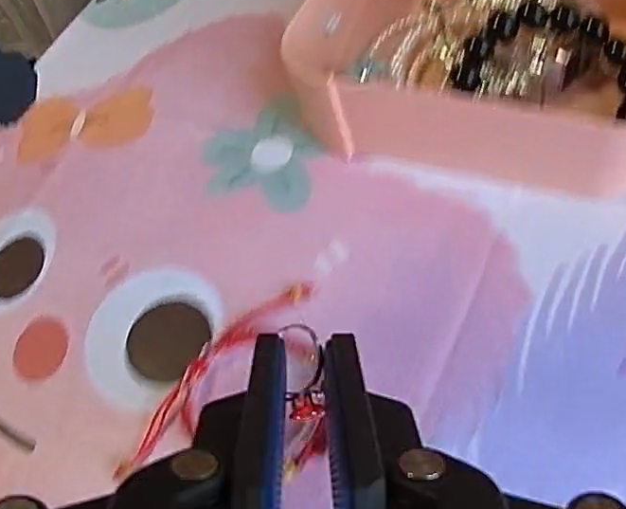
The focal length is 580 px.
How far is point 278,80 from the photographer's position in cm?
30.9

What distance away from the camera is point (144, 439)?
219mm

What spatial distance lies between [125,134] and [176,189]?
63 millimetres

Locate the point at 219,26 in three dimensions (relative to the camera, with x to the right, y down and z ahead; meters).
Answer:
(-0.061, -0.147, 0.350)

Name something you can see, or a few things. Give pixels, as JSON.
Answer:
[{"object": "thin wire ring", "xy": [306, 338]}]

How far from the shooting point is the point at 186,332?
0.791 feet

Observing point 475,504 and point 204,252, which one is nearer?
point 475,504

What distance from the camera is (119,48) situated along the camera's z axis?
36.7 centimetres

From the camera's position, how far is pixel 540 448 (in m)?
0.183

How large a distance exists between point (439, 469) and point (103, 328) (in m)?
0.205

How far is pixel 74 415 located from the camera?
23.2cm

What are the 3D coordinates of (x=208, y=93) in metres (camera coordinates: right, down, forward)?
(-0.059, -0.091, 0.317)

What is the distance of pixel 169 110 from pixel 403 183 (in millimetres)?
148

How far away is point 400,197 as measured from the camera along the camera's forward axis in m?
0.250

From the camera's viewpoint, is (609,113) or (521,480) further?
(609,113)

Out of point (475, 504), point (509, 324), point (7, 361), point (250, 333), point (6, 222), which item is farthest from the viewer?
point (6, 222)

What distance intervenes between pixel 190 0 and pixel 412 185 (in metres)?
0.235

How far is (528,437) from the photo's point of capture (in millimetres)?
186
